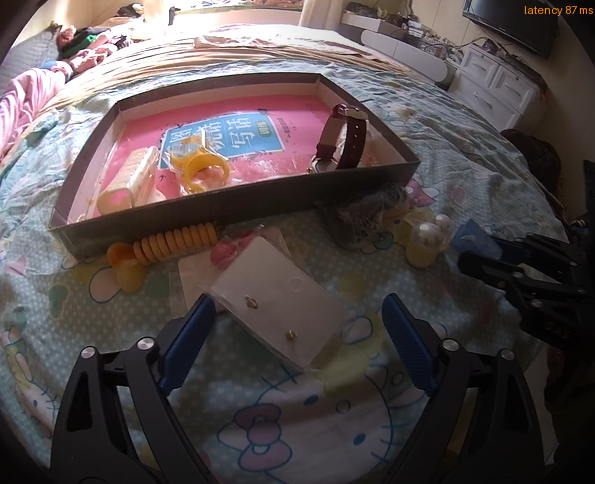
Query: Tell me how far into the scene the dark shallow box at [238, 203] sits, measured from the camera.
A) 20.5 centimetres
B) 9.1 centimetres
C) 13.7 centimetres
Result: C
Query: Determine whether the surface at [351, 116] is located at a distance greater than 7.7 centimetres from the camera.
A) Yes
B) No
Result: A
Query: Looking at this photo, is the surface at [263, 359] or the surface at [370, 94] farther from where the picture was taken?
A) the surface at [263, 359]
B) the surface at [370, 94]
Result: B
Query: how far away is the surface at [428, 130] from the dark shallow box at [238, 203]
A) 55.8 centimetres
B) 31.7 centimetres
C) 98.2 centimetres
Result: B
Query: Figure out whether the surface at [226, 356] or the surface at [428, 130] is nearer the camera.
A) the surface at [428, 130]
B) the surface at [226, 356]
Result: B
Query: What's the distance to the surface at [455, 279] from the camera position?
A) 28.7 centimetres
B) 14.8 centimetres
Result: B
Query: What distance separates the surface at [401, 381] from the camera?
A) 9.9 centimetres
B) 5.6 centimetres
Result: A
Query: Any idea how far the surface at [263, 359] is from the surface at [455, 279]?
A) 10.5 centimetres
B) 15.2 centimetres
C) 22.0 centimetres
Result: B
